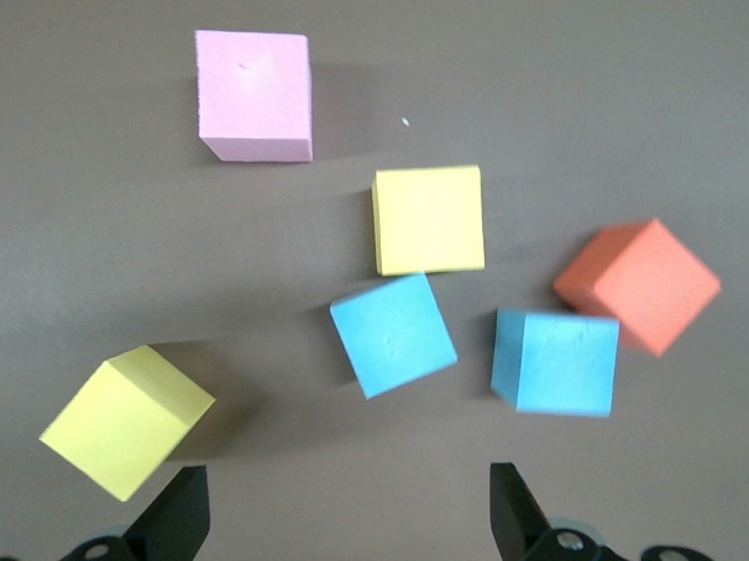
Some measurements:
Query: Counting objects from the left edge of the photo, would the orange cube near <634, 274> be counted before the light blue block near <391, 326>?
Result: No
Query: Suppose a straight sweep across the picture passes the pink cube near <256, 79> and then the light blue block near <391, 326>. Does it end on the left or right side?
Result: Right
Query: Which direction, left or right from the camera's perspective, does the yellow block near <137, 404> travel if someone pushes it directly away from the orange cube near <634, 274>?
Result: Left
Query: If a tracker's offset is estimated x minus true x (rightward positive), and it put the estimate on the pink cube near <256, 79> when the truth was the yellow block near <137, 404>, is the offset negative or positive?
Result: Positive
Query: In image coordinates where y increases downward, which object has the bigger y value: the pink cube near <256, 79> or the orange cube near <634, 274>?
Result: The orange cube
